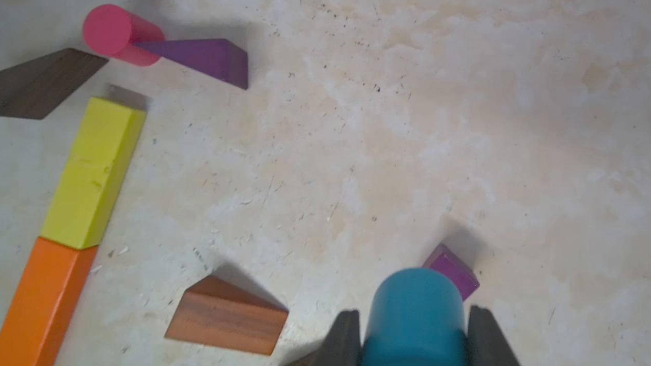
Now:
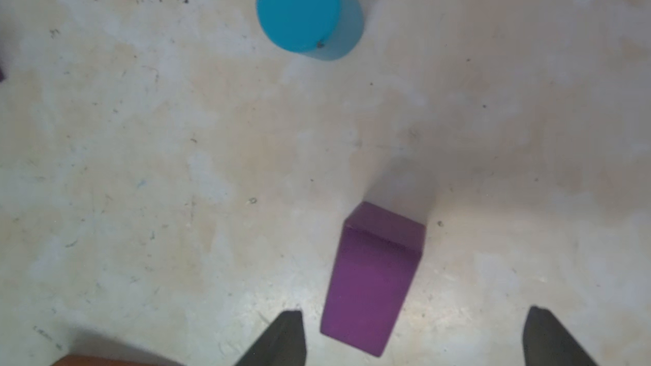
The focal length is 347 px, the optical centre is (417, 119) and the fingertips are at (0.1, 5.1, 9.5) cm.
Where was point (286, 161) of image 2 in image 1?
[403, 203]
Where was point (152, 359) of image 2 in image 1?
[268, 297]
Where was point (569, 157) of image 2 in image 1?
[563, 259]
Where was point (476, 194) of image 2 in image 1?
[506, 263]
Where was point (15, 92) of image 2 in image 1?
[251, 98]
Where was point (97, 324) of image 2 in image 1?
[239, 261]
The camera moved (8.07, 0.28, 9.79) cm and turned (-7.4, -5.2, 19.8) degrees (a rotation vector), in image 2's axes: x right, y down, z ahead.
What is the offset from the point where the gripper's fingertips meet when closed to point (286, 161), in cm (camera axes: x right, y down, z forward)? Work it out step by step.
Same point in image 1: (403, 203)
Lens distortion: small
Without the rotation = (403, 203) rotated by (7.4, 5.2, -19.8) degrees = (455, 152)
Shift in x = 455 − 286 = 169 px
Pixels from centre = 455 − 417 = 38 px
Depth = (focal length × move right − pixels from centre × move ahead) / shift = (347 × 8.07 − 38 × 9.79) / 169 = (2800.29 − 372.02) / 169 = 2428.27 / 169 = 14.4 cm
Right of the camera = (x − centre x) × depth / focal length = (286 − 417) × 14.4 / 347 = -5.4 cm
Down from the camera = (y − centre y) × depth / focal length = (161 − 119) × 14.4 / 347 = 1.7 cm
Offset = (right, down, depth) − fingertips = (-5.4, 1.7, 14.4) − (0.1, 5.1, 9.5) = (-5.5, -3.4, 4.9) cm
If I closed now, would that point be between the fingertips? no
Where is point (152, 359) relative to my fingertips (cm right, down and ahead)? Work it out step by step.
Same point in image 1: (268, 297)
Lens distortion: small
Without the rotation = (268, 297) rotated by (7.4, 5.2, -19.8) degrees = (366, 271)
Shift in x = 366 − 152 = 214 px
Pixels from centre = 366 − 417 = -51 px
Depth = (focal length × move right − pixels from centre × move ahead) / shift = (347 × 8.07 − (-51) × 9.79) / 214 = (2800.29 − (-499.29)) / 214 = 3299.58 / 214 = 15.4 cm
Right of the camera ≈ -11.8 cm
Down from the camera ≈ 9.9 cm
Offset = (right, down, depth) − fingertips = (-11.8, 9.9, 15.4) − (0.1, 5.1, 9.5) = (-11.9, 4.8, 5.9) cm
If I closed now, would that point be between the fingertips? no
